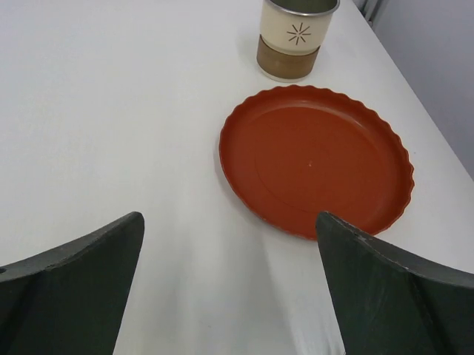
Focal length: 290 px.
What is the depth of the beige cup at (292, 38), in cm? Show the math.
Real size: about 6.7 cm
Opposite edges: (260, 35), (322, 42)
Apparent size = sqrt((322 - 260)^2 + (42 - 35)^2) = 62 px
Depth = focal length * real size / apparent size = 290 * 6.7 / 62 = 31.3 cm
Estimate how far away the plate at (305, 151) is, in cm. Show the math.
Real size: about 17.6 cm
Opposite edges: (226, 118), (404, 207)
Apparent size = sqrt((404 - 226)^2 + (207 - 118)^2) = 199 px
Depth = focal length * real size / apparent size = 290 * 17.6 / 199 = 25.6 cm
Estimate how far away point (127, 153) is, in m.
0.269
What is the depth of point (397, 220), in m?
0.251
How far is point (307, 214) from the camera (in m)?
0.245
